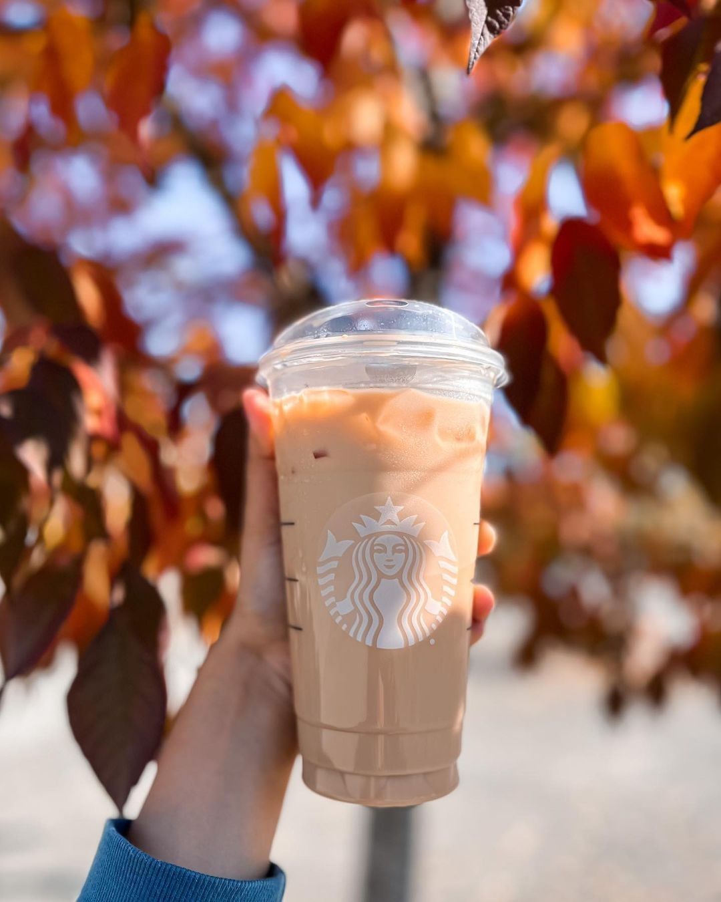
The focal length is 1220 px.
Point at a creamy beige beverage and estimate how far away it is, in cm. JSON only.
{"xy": [380, 538], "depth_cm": 46.4}
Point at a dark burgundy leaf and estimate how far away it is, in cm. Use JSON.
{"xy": [121, 690], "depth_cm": 45.1}
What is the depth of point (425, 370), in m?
0.489
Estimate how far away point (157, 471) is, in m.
0.549
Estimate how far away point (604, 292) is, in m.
0.481
